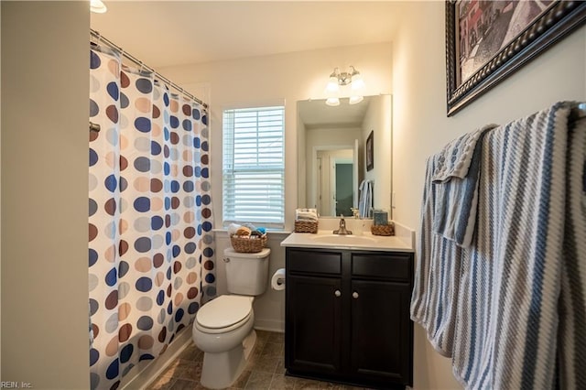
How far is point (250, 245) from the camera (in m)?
1.822
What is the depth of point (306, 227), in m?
1.884
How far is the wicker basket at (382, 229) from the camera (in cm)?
173.4
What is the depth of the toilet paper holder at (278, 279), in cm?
168.7
